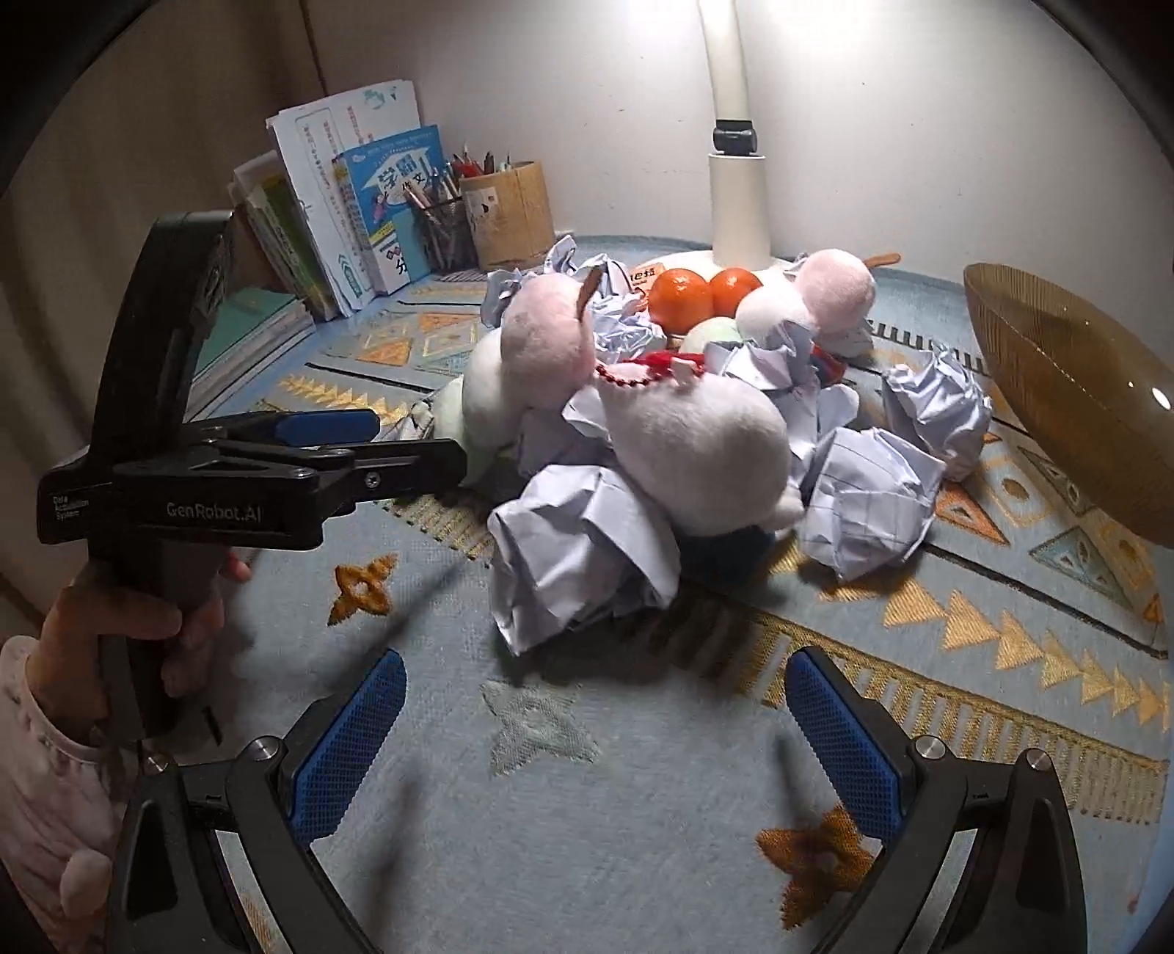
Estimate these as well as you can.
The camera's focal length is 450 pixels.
measured depth of the crumpled paper ball: 122 millimeters
camera-to-patterned mat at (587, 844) distance: 100 millimeters
breadth of the white plush: 46 millimeters
the white plush camera distance: 107 millimeters
